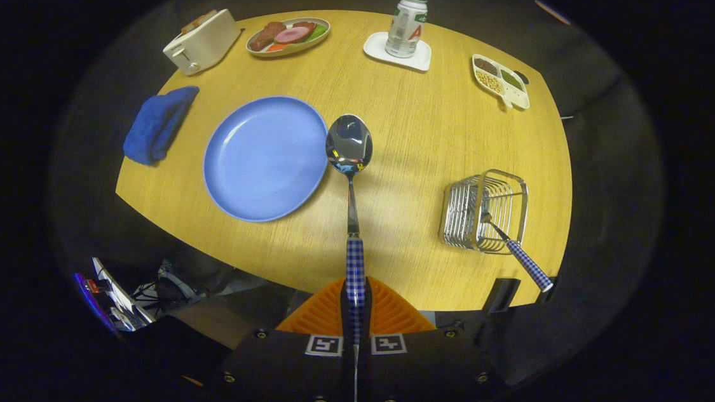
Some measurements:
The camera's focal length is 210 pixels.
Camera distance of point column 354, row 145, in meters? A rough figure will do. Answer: It's roughly 0.16 meters from the lens.
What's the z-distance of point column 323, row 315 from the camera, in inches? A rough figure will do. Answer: Close to 4 inches.
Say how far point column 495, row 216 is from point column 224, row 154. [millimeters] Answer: 458 millimeters
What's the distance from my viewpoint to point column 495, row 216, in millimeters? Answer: I'd say 289 millimeters.
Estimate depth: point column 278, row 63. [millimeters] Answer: Roughly 322 millimeters.
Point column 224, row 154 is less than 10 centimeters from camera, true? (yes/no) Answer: no
